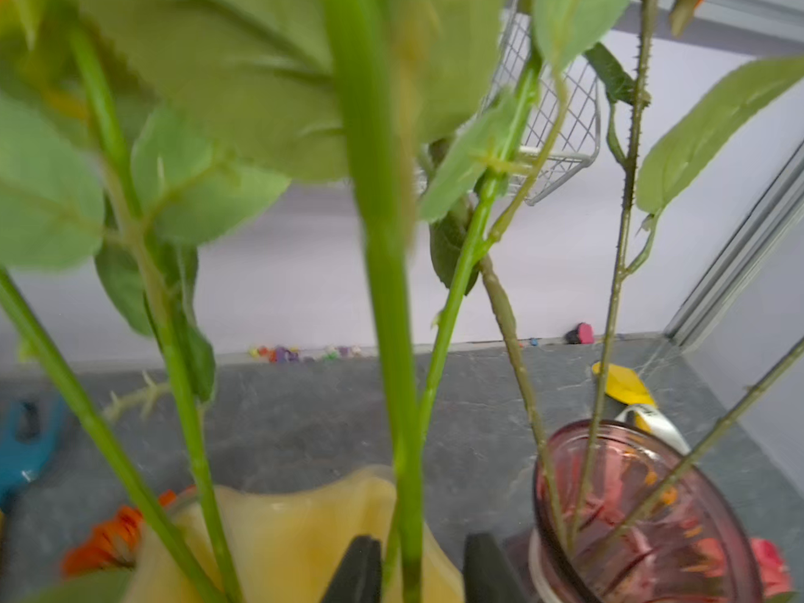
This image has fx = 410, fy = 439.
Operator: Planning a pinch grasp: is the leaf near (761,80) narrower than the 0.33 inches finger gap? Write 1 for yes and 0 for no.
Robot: 0
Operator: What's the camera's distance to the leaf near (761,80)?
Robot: Roughly 15.7 centimetres.
